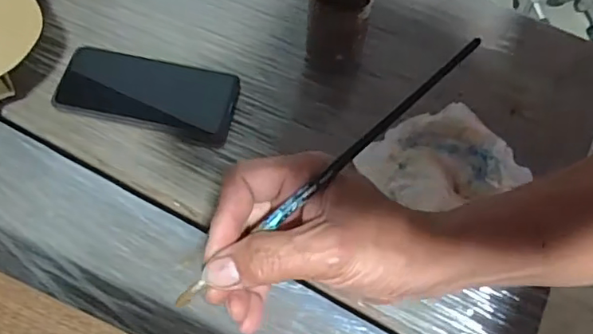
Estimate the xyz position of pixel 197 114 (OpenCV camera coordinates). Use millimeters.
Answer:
(-97, -51, 537)

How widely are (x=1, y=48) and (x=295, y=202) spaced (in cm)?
30.4

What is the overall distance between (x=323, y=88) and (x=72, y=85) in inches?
9.77

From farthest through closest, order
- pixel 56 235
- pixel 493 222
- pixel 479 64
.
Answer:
1. pixel 479 64
2. pixel 56 235
3. pixel 493 222

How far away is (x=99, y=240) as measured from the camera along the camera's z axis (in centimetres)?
44.6

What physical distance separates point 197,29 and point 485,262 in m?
0.41

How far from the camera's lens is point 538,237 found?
0.30 metres

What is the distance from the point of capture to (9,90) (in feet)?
1.63

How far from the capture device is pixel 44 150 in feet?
1.58

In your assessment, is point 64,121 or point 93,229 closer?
point 93,229

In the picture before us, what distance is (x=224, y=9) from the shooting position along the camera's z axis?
0.61 m

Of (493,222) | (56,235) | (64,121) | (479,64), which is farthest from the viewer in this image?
(479,64)

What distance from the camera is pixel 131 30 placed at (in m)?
0.59

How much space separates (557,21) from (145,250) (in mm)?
1655

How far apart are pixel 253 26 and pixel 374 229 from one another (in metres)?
0.38

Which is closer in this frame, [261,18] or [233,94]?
[233,94]

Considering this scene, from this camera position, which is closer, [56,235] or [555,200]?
[555,200]

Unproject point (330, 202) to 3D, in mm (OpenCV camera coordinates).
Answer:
(18, 19, 286)

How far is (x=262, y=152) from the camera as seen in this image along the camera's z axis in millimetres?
535

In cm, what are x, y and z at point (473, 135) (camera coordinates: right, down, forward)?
(17.0, -3.0, 53.4)

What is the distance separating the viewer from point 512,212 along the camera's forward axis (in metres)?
0.31

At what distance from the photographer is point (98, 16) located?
59.5cm

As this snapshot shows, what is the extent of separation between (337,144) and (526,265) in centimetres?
25.6
